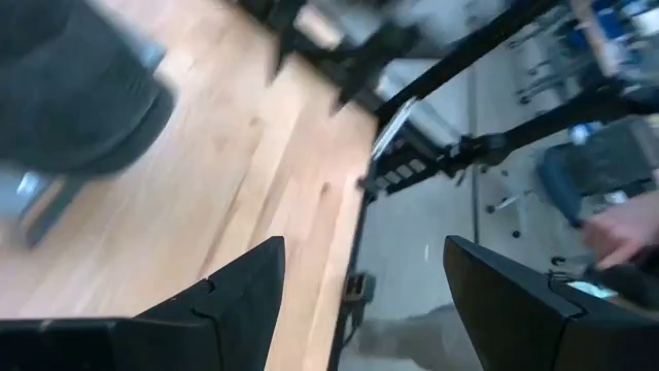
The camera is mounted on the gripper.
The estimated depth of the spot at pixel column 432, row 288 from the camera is 81.5 inches.
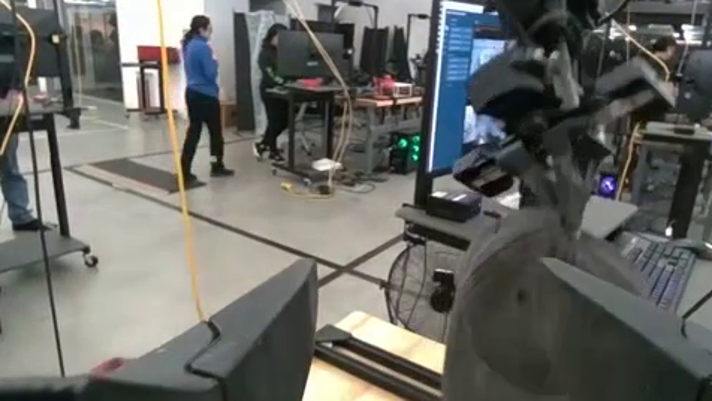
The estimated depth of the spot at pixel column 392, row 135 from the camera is 200.4 inches.
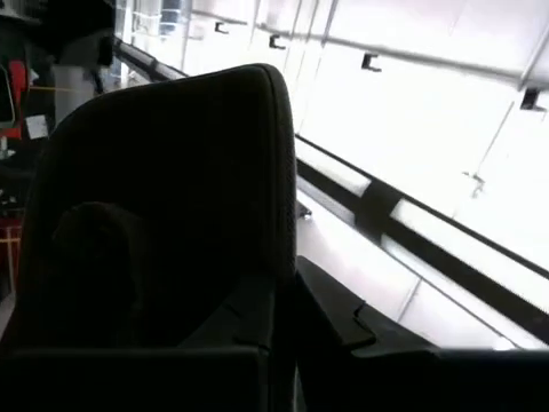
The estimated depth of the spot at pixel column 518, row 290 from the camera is 45.5 inches.
